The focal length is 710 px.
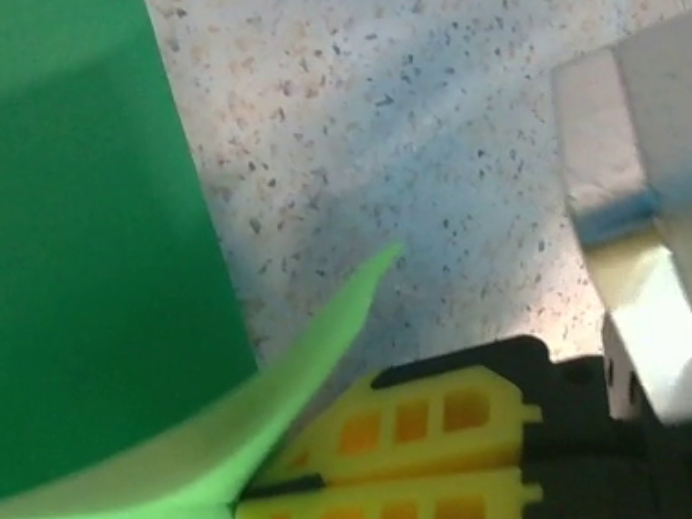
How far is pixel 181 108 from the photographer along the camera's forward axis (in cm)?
12.5

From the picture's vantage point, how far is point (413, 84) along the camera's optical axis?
0.163m

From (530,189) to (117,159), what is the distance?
124 millimetres

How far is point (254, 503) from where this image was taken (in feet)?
0.466

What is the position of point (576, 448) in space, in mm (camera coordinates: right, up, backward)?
(41, -33, -121)

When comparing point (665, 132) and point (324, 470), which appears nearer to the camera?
point (665, 132)

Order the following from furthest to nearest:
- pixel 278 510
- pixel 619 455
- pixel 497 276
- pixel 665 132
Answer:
pixel 497 276, pixel 278 510, pixel 619 455, pixel 665 132

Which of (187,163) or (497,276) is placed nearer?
(187,163)

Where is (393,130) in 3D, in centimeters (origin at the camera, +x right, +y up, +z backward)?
(1.1, 2.9, -16.1)

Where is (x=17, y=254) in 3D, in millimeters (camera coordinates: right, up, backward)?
(-50, 1, -111)

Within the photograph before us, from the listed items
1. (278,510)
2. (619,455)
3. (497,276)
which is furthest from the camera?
(497,276)

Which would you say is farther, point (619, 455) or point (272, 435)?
point (272, 435)

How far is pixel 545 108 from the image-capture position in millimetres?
201

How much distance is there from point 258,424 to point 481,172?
0.293ft

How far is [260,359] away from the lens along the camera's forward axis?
0.148 metres

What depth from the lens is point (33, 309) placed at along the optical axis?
0.374 feet

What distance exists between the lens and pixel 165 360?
0.131 m

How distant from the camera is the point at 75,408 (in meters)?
0.121

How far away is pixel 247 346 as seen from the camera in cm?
14.4

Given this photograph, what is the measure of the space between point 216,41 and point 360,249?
2.19 inches

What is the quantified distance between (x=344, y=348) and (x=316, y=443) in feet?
0.080

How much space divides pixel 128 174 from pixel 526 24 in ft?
0.382
